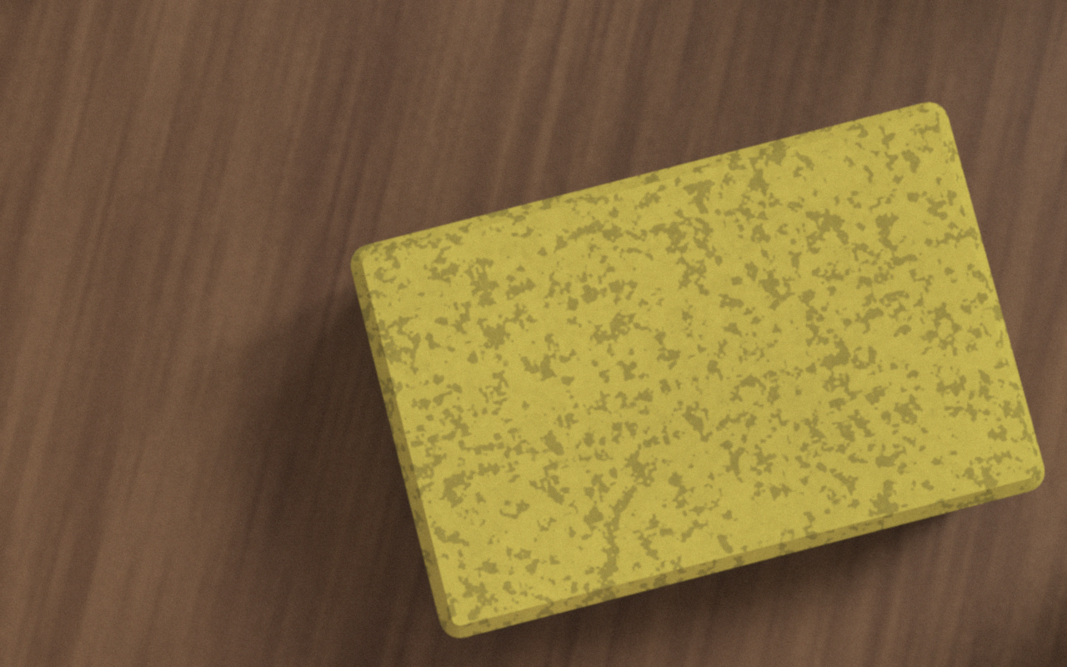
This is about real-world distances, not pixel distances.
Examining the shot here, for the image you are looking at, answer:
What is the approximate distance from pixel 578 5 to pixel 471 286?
68 millimetres

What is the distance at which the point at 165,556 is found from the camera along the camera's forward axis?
0.37 metres

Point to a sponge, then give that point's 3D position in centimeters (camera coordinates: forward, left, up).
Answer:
(695, 369), at (32.9, -2.5, -0.6)

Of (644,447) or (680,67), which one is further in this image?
(680,67)

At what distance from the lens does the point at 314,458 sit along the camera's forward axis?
36.7 cm

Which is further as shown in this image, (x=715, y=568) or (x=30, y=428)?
(x=30, y=428)

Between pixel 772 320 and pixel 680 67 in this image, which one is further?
pixel 680 67

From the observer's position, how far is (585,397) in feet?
1.08

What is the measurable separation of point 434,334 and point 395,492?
0.05 meters

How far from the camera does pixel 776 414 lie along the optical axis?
0.33 metres

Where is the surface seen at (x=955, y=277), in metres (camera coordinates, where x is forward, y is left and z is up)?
(0.330, -0.065, 0.009)

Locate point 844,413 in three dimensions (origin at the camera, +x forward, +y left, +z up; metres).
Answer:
(0.329, -0.048, -0.012)

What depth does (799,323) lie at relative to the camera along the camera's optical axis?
330mm

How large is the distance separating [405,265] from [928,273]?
0.08 m

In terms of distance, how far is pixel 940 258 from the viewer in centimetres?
33.1

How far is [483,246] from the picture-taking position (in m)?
0.33

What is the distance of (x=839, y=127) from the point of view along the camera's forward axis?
334mm

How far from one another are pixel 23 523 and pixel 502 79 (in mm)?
112
